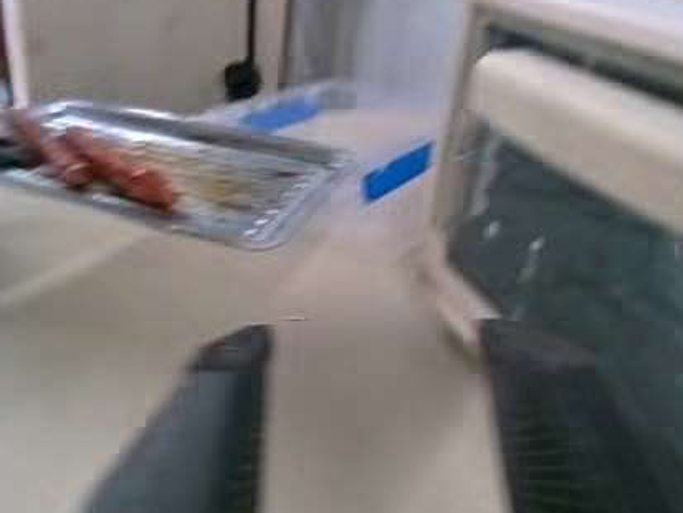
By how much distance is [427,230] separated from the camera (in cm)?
39.0

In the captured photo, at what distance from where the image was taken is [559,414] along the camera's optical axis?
6.9 centimetres

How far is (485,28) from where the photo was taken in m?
0.329

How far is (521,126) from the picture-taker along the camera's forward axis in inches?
10.27

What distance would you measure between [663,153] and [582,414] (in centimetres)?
15.6

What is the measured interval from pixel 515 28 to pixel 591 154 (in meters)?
0.109

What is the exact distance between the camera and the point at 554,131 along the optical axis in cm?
24.2

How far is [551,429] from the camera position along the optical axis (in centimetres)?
6.8

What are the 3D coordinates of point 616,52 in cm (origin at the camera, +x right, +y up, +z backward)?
(10.6, 7.9, -25.3)

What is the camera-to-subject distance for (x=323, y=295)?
42.7cm

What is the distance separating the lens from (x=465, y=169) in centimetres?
37.6

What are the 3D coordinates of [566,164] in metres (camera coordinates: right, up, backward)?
(0.082, 0.033, -0.238)

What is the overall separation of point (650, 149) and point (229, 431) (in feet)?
0.589

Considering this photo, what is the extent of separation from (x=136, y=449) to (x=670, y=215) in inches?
7.01

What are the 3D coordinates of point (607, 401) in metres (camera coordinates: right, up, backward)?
(0.030, -0.016, -0.071)

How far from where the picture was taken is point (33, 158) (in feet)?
1.115

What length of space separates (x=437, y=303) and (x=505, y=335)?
0.304 metres

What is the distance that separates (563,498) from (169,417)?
1.70 inches
